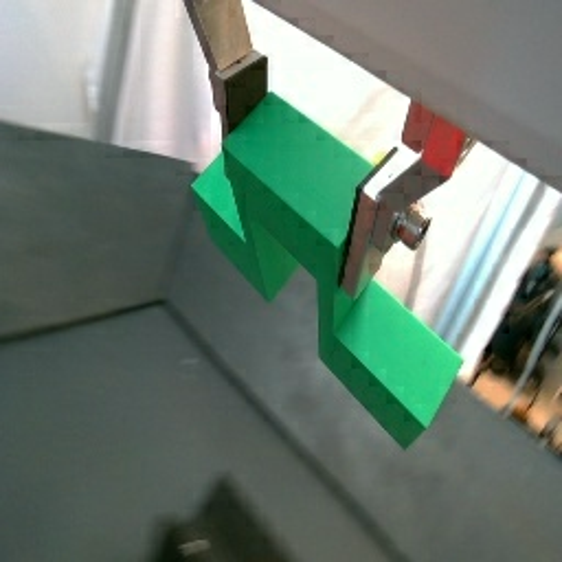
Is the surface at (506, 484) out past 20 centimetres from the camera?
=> yes
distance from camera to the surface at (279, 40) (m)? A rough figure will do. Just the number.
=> 0.68
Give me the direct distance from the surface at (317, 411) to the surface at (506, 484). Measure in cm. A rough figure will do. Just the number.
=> 25
